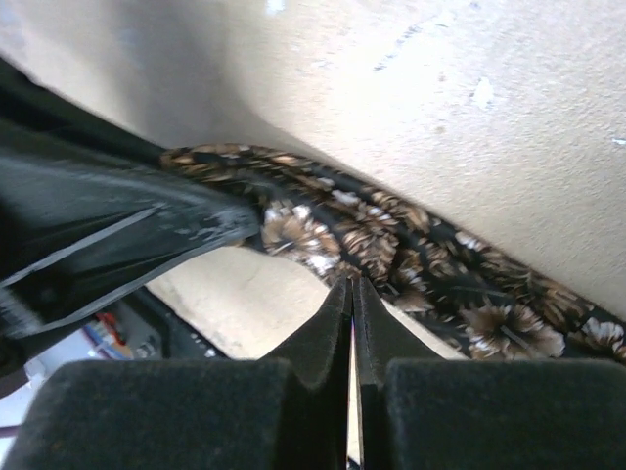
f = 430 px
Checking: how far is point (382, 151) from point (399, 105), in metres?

about 0.016 metres

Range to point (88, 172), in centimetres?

about 12.9 centimetres

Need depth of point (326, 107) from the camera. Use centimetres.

about 14.1 centimetres

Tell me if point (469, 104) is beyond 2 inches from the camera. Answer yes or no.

yes

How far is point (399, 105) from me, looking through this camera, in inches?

about 4.9 inches

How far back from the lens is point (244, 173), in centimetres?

about 15.7 centimetres

